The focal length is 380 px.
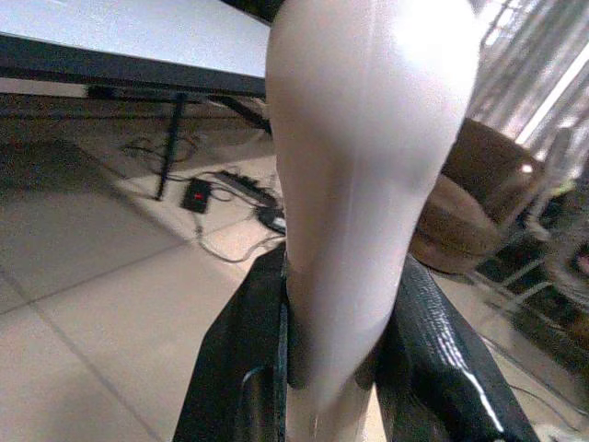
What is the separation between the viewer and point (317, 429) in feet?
0.26

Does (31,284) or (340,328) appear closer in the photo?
(340,328)

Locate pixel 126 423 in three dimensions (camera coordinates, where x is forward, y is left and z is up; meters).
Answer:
(0.662, 0.304, -0.360)

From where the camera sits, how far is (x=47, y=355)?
695 mm

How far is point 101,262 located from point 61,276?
0.293ft

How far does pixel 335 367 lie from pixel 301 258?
23 millimetres

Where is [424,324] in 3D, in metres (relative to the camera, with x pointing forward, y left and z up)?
(0.062, -0.021, -0.017)

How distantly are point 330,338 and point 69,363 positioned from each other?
81.1 cm

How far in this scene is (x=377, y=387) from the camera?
0.07m

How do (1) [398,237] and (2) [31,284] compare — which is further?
(2) [31,284]

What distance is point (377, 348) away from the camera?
0.224 ft

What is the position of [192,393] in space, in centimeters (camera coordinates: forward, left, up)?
(6.0, 1.7, -2.8)

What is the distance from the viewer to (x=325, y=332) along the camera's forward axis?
0.211 ft

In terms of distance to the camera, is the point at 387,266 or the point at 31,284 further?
the point at 31,284

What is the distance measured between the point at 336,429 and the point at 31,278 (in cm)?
92.9

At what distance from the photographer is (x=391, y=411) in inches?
2.52

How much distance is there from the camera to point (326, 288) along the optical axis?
0.196 ft

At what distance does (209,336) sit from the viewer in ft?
0.23

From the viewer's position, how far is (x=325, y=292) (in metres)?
0.06
